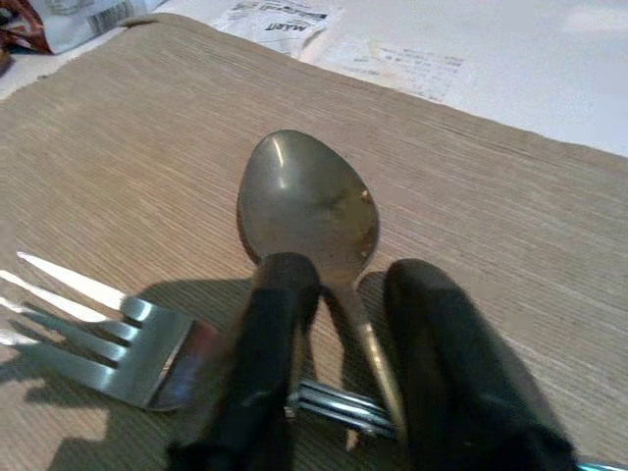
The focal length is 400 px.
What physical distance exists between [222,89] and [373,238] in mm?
107

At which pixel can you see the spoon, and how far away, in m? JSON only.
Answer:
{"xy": [309, 210], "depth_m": 0.137}

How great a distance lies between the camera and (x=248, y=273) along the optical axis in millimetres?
124

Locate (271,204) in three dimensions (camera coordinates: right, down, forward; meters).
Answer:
(-0.016, -0.012, 0.139)

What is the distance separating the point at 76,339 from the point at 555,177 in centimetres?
16.1

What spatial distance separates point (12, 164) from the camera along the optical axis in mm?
169

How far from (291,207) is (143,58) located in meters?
0.137

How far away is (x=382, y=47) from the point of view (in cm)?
19.5

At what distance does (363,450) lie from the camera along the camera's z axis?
0.297 feet

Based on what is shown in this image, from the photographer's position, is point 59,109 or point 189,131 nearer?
point 189,131

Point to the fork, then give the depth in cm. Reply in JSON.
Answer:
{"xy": [149, 358], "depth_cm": 10.9}

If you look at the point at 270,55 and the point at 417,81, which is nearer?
the point at 417,81

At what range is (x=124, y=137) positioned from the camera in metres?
0.171

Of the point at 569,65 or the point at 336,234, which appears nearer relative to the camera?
the point at 336,234

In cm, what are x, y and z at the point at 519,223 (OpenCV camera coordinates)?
(6.4, -0.5, 12.5)

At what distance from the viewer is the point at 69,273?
132mm

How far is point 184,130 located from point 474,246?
125 mm

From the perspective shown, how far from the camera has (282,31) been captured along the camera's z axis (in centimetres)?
21.2

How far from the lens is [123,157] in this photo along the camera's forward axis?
16.4 cm
